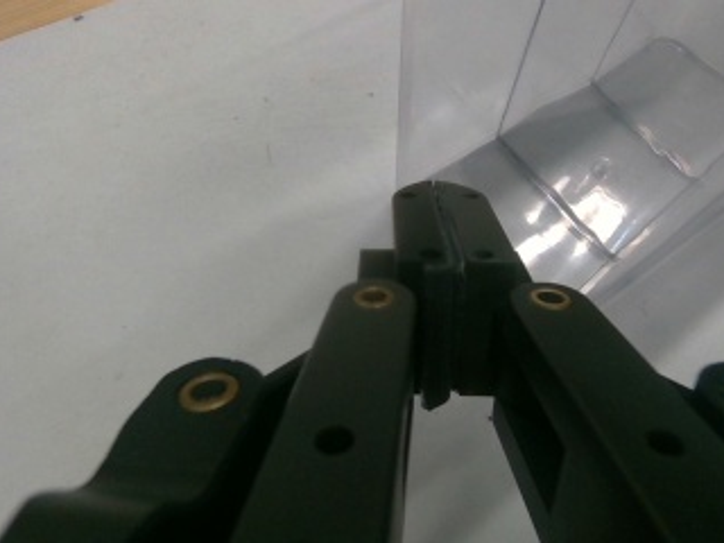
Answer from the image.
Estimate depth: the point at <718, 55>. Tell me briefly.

170 mm.

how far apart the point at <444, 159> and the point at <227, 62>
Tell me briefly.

Roughly 78 mm.

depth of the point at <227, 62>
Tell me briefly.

It's about 164 mm away.

